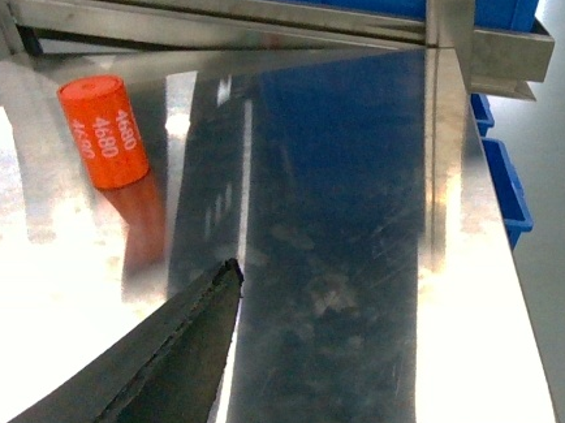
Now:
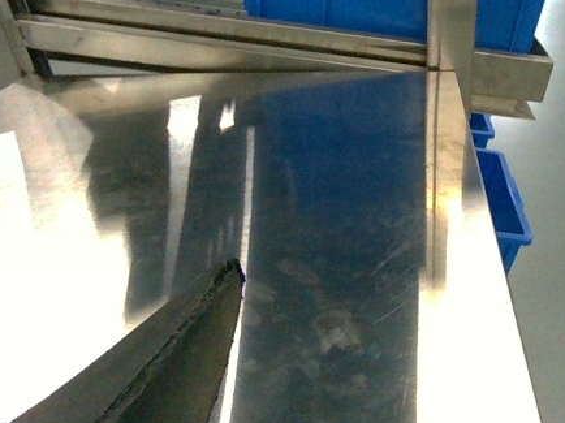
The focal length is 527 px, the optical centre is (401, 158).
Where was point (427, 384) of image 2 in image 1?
[427, 345]
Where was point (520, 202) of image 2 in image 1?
[520, 189]
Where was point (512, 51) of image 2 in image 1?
[512, 29]
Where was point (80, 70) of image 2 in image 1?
[71, 49]
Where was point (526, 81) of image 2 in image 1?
[527, 60]
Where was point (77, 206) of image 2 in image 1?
[70, 176]
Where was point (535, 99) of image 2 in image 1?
[536, 79]
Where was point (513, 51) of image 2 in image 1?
[514, 29]
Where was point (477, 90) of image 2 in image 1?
[476, 70]
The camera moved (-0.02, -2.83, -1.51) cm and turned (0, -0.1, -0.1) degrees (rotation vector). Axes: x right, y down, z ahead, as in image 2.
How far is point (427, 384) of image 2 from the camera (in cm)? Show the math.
Match in image 1: (427, 345)
Lens distortion: small
Without the rotation = (427, 345) rotated by (0, 0.1, 0.1) degrees = (428, 345)
Disparity in y = 345 - 384 = -39 px
Pixels from centre = 345 - 158 = 187 px
Depth = (focal length * move down - pixels from centre * move ahead) / disparity = (527 * (-2.83) - 187 * (-1.51)) / (-39) = (-1491.41 - (-282.37)) / (-39) = -1209.04 / (-39) = 31.0 cm
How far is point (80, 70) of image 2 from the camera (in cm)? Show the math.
Match in image 1: (71, 49)
Lens distortion: small
Without the rotation = (71, 49) rotated by (0, 0.1, 0.1) degrees = (72, 49)
Disparity in y = 49 - 70 = -21 px
Pixels from centre = 49 - 158 = -109 px
Depth = (focal length * move down - pixels from centre * move ahead) / disparity = (527 * (-2.83) - (-109) * (-1.51)) / (-21) = (-1491.41 - 164.59) / (-21) = -1656 / (-21) = 78.9 cm
